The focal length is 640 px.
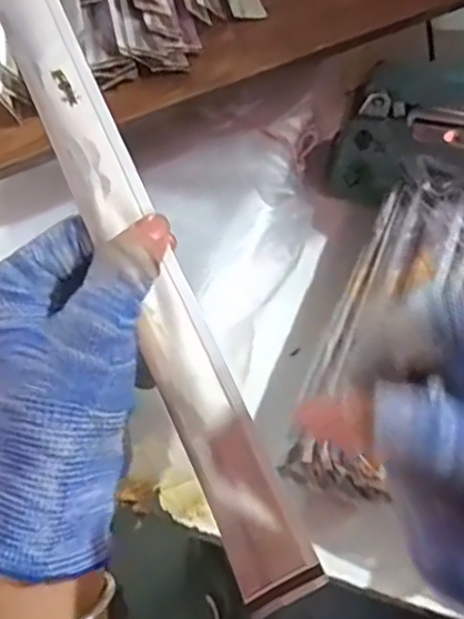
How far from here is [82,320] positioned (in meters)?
0.22

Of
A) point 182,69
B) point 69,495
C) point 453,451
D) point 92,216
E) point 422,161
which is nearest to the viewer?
point 453,451

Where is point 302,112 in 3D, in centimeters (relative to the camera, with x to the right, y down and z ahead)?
(6.5, -18.2, 58.2)

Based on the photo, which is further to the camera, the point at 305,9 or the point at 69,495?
the point at 305,9

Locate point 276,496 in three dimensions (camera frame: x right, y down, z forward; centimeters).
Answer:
(1.6, 6.7, 23.6)

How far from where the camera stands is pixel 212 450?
9.15 inches

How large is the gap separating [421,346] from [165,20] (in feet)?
1.25

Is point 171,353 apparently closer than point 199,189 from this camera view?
Yes

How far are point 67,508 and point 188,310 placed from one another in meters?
0.08

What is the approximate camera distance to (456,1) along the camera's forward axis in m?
0.51

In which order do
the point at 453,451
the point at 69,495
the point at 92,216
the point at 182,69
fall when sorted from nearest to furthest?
the point at 453,451, the point at 69,495, the point at 92,216, the point at 182,69

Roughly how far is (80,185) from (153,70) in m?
0.25

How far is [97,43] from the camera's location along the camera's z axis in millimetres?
458

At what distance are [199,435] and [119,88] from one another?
0.32 m

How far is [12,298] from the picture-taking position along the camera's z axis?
235 millimetres

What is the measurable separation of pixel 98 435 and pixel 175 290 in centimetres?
6.0

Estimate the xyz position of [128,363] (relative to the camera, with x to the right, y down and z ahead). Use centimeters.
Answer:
(-3.7, 1.9, 22.8)

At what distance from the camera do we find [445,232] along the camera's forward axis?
1.721ft

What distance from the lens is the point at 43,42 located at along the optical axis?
258 millimetres

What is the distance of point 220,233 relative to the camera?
0.50 metres

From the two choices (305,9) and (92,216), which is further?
(305,9)

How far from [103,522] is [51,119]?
15.7 cm

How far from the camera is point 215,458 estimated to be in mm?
232
